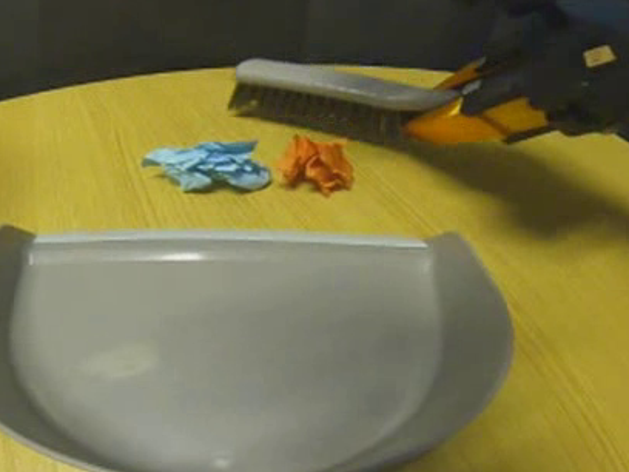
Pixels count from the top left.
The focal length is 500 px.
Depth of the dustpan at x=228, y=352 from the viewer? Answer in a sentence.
As far as I can tell, the dustpan at x=228, y=352 is 18.2 cm from the camera.
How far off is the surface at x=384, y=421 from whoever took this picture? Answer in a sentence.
As far as I can tell, the surface at x=384, y=421 is 16.9 cm from the camera.
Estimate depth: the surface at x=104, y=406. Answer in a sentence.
The picture puts the surface at x=104, y=406 at a depth of 15.6 cm.
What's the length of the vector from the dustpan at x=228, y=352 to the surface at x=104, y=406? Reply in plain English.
Straight-line distance, the dustpan at x=228, y=352 to the surface at x=104, y=406: 5.4 cm.
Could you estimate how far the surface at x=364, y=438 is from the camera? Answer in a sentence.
The estimated depth of the surface at x=364, y=438 from the camera is 16.3 cm.
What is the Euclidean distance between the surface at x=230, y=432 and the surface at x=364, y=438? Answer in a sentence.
The distance separating the surface at x=230, y=432 and the surface at x=364, y=438 is roughly 4.9 cm.
